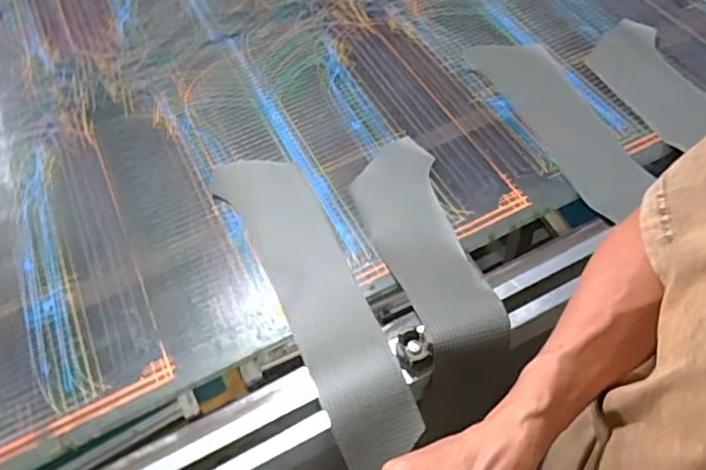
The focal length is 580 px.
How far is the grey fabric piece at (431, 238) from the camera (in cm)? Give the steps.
Endpoints: (380, 149), (474, 349)
Actual span ~ 25.2 cm
Apparent span = sqrt((474 - 380)**2 + (349 - 149)**2) = 221 px
Depth = focal length * actual span / apparent span = 580 * 25.2 / 221 = 66.1 cm
